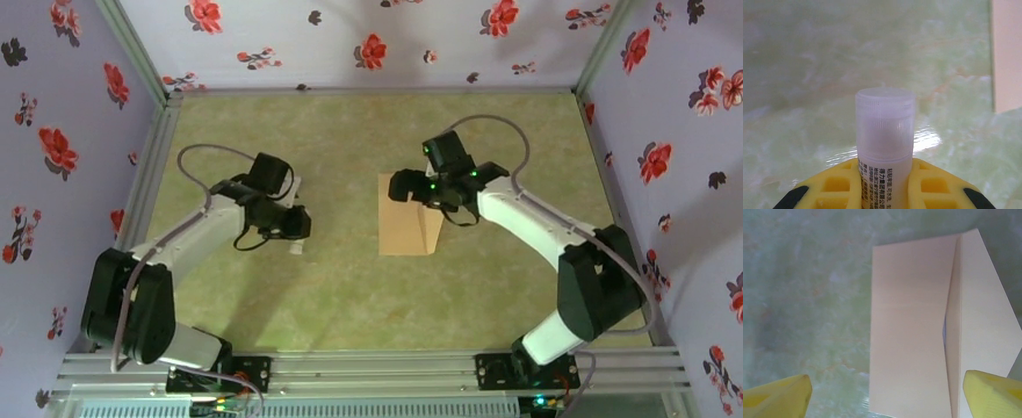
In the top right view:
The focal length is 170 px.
Query: distance camera the surface at x=966, y=16
In cm, please. Digits only.
Result: 17.8
Query: What distance separates the white stick @ x=884, y=143 from the camera, in cm? Digits only.
Result: 6.3
Query: Would the surface at x=979, y=113 be farther from the viewpoint than the frosted cap @ x=884, y=109?
Result: yes
